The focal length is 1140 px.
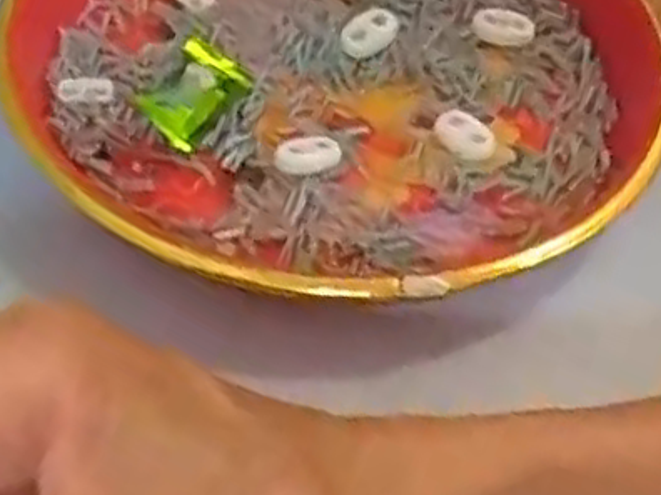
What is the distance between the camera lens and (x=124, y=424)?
0.216m

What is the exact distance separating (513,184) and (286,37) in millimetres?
102

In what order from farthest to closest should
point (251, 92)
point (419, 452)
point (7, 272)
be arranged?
point (251, 92), point (7, 272), point (419, 452)

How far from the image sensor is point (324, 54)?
0.402 m

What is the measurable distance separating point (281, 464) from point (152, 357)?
1.31 inches

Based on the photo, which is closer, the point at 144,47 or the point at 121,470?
the point at 121,470

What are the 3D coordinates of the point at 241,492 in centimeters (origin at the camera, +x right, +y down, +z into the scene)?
(-1.7, 4.6, 21.6)

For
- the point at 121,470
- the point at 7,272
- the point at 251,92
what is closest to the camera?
the point at 121,470

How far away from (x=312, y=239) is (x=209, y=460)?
0.137 metres

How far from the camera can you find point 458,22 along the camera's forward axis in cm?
41.9

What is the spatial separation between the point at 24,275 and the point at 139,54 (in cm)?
9.7

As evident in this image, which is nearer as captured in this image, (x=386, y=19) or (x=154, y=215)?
(x=154, y=215)

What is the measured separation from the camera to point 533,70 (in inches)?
15.94

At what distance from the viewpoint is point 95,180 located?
0.355m

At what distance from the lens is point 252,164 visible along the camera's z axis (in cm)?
36.5

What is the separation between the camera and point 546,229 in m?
0.358

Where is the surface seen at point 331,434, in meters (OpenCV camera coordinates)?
(0.000, 0.038, 0.233)

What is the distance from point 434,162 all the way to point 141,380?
173 millimetres

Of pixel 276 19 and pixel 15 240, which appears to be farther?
pixel 276 19

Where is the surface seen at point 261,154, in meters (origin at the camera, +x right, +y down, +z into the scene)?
(-0.022, -0.030, 0.367)

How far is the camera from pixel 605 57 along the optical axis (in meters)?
0.410

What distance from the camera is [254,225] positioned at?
0.348 meters

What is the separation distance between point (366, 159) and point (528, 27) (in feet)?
0.295
